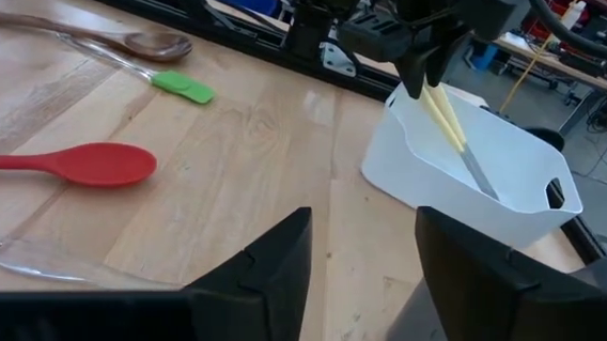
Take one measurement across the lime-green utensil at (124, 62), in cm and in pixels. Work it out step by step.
Physical span ≈ 17.3 cm
Edge pixels: (59, 37), (213, 97)
Span in pixels = √((213 − 59)² + (97 − 37)²) = 165 px
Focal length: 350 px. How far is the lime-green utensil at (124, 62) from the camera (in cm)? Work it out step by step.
Distance = focal length × physical span ÷ span in pixels = 350 × 17.3 ÷ 165 = 36.7 cm
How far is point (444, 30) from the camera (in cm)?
30.8
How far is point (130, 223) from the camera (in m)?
0.229
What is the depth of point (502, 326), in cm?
6.1
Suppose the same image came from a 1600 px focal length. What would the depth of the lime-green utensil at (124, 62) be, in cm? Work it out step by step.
Distance = focal length × physical span ÷ span in pixels = 1600 × 17.3 ÷ 165 = 167.8 cm
